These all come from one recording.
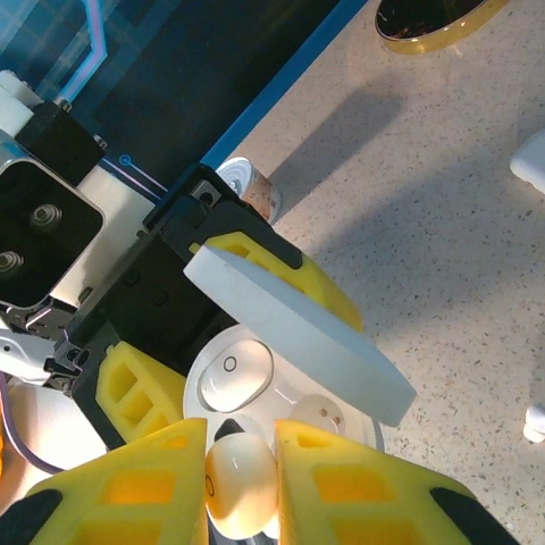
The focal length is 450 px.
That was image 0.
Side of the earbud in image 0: right.
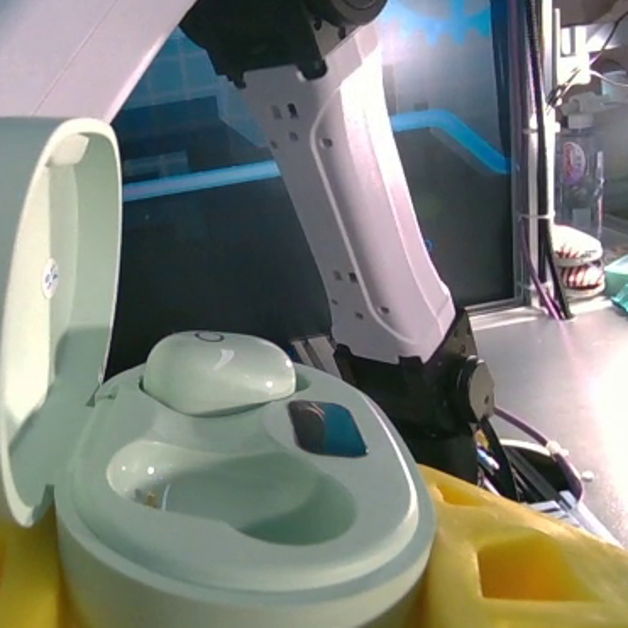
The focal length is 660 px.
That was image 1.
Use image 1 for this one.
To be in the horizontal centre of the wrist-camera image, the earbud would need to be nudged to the right.
